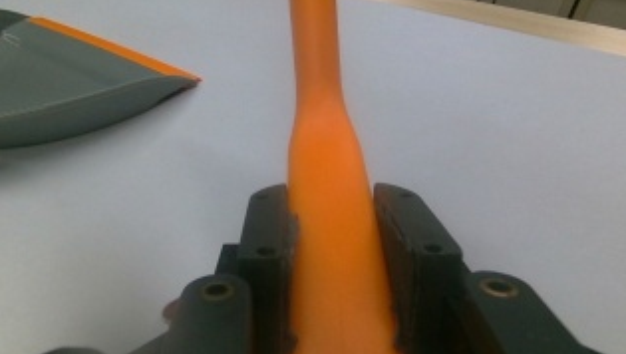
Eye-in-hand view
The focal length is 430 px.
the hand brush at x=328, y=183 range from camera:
9.1 cm.
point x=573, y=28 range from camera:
38.7 cm.
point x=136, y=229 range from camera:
18.8 cm.
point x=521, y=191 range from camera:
21.0 cm.
